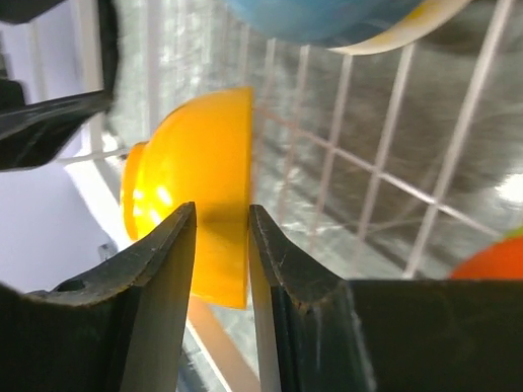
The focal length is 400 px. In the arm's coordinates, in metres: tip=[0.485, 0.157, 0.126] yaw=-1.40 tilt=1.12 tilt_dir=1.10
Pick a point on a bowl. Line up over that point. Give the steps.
Bowl: at (197, 157)
Spot straight below the gripper: (234, 208)
Gap right in the picture ≈ -0.022 m
Gap up in the picture ≈ 0.016 m
Picture right, in the arm's axes = (cos(yaw), sin(yaw)) = (cos(-1.40), sin(-1.40)) = (0.170, -0.985)
Picture up, in the arm's axes = (-sin(yaw), cos(yaw)) = (0.985, 0.170)
Move = gap right * picture right + gap up * picture up = -0.022 * (0.170, -0.985) + 0.016 * (0.985, 0.170) = (0.012, 0.024) m
Goal = tip + move = (0.485, 0.157) + (0.012, 0.024) = (0.497, 0.181) m
Length of the move = sqrt(0.012^2 + 0.024^2) = 0.027 m
Lined up before the move (within 0.02 m)? 0.027 >= 0.02, so no
